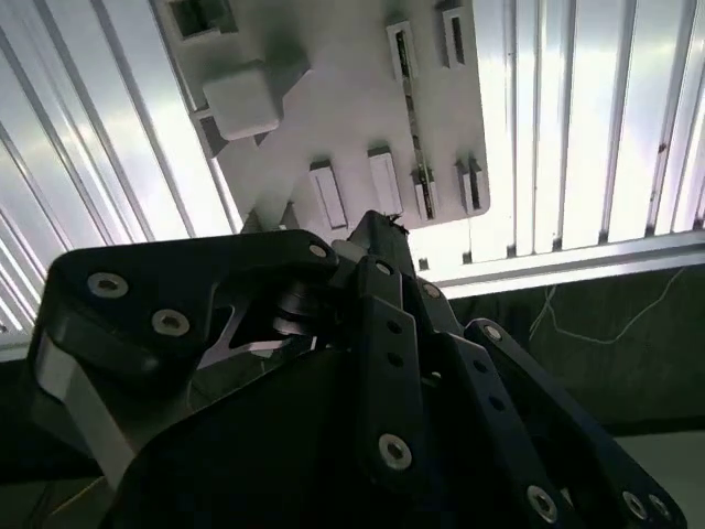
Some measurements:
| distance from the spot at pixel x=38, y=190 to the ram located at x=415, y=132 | 32.1 centimetres |
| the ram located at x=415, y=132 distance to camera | 33.3 centimetres |
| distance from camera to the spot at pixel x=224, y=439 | 6.2 centimetres |
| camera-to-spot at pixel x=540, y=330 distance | 146.5 centimetres |
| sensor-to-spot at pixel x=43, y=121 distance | 33.9 centimetres |
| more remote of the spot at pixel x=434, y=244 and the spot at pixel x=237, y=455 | The spot at pixel x=434, y=244 |
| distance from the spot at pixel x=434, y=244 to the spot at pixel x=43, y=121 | 33.4 centimetres |
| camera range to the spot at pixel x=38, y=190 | 36.9 centimetres |
